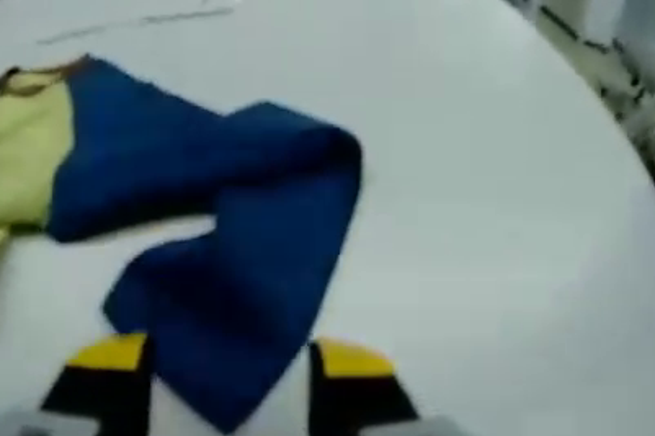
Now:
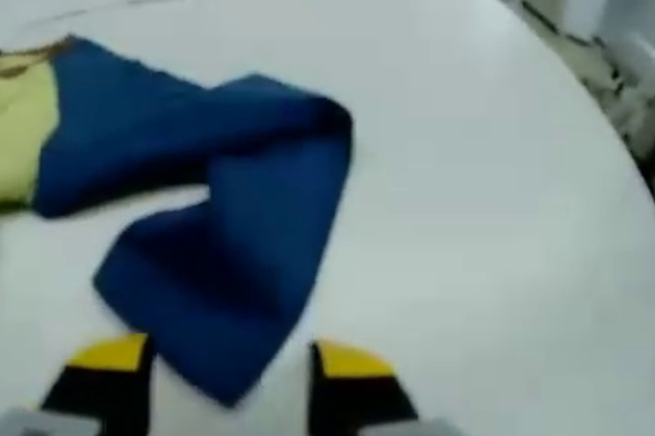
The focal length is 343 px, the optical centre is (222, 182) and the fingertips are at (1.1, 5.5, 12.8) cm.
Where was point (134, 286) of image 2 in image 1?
[141, 314]
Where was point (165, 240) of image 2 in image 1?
[173, 271]
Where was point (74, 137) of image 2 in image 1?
[87, 162]
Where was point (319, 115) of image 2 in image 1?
[328, 147]
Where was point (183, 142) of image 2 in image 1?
[194, 172]
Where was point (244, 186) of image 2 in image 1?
[252, 217]
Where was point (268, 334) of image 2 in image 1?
[271, 362]
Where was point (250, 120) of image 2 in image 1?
[260, 151]
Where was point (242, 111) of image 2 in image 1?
[252, 142]
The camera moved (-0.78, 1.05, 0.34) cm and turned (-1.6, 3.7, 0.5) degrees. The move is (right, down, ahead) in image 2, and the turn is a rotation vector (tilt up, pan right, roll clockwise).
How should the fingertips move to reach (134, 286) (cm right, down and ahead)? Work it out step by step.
In image 1: (141, 314)
Lens distortion: too large to triangulate
Depth ≈ 14.1 cm
Right of the camera ≈ -3.8 cm
Down from the camera ≈ 4.5 cm
From the fingertips = (right, down, depth) - fingertips = (-3.8, 4.5, 14.1) - (1.1, 5.5, 12.8) = (-4.9, -1.0, 1.3) cm
Is that point where the fingertips would close? maybe
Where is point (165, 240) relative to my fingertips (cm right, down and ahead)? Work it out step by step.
In image 1: (173, 271)
Lens distortion: too large to triangulate
Depth ≈ 15.1 cm
Right of the camera = (x - centre x) * depth / focal length = (165 - 222) * 15.1 / 343 = -2.5 cm
Down from the camera = (y - centre y) * depth / focal length = (240 - 182) * 15.1 / 343 = 2.6 cm
From the fingertips = (right, down, depth) - fingertips = (-2.5, 2.6, 15.1) - (1.1, 5.5, 12.8) = (-3.6, -2.9, 2.3) cm
Is that point where the fingertips would close? no
